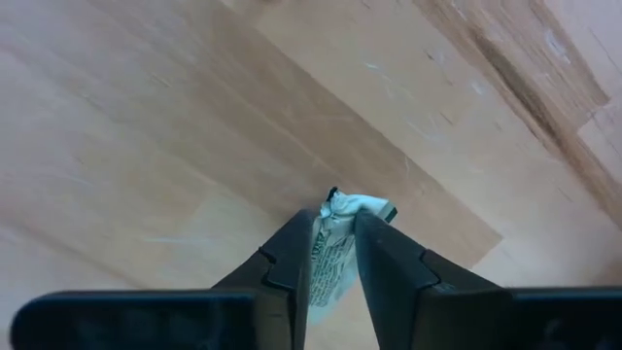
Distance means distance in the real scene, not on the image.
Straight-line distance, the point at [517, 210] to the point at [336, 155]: 2.7 inches.
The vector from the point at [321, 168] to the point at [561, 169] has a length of 3.2 inches.
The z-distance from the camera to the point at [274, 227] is 4.1 inches.
